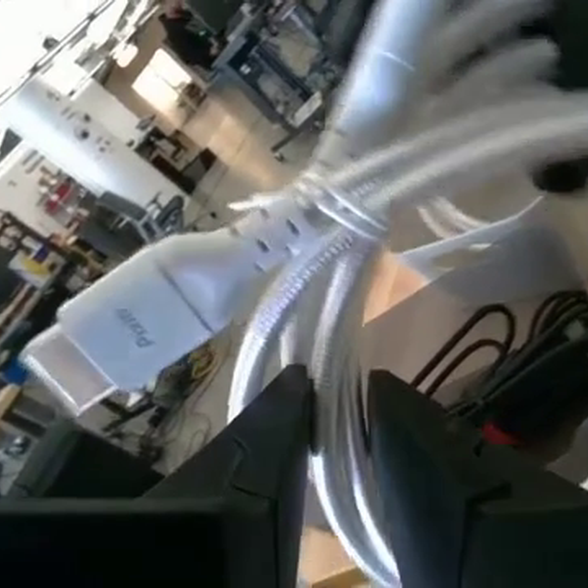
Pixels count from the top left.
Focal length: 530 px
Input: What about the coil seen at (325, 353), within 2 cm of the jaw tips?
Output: Yes.
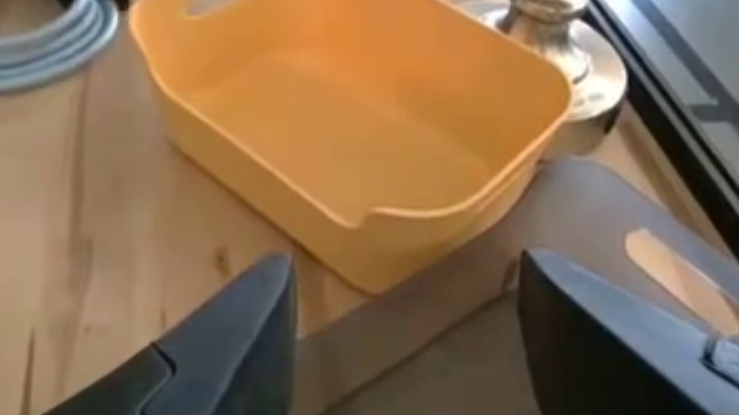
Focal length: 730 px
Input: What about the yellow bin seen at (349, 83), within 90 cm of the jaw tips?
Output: Yes.
